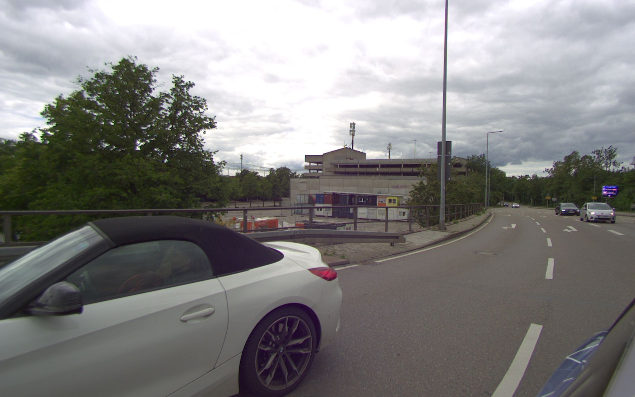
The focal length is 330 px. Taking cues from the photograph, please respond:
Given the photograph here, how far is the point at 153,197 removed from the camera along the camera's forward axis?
14.2m

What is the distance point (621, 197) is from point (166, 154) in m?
85.6

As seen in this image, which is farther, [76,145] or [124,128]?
[124,128]

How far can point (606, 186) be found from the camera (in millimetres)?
69429

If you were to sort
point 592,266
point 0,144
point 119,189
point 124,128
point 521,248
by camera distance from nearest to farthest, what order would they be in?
point 592,266
point 521,248
point 124,128
point 119,189
point 0,144

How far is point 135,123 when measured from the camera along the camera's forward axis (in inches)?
629

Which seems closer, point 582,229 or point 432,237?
point 432,237

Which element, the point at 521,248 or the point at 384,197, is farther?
the point at 384,197

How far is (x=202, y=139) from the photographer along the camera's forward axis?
1752cm

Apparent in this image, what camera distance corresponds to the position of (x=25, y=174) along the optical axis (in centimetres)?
1912

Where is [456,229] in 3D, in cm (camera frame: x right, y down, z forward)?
(637, 149, 1464)

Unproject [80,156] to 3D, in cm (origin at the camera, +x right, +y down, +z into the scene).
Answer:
(-982, -155, 1386)

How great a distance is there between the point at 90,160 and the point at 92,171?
0.48 metres

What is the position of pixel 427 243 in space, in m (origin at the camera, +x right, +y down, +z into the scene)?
(3.79, 1.56, 10.84)

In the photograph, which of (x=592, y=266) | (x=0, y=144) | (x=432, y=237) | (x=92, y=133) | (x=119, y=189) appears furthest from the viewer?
(x=0, y=144)

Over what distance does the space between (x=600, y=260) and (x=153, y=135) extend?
57.6 ft

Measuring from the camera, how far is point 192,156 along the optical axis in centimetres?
1853

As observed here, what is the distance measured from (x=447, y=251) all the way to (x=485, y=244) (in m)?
2.76

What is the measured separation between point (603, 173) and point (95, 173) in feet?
337

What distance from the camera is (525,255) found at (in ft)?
29.1

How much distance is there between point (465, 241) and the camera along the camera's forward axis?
38.5 feet

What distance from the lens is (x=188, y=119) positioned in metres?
18.5

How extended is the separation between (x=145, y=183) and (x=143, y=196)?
2.44 meters
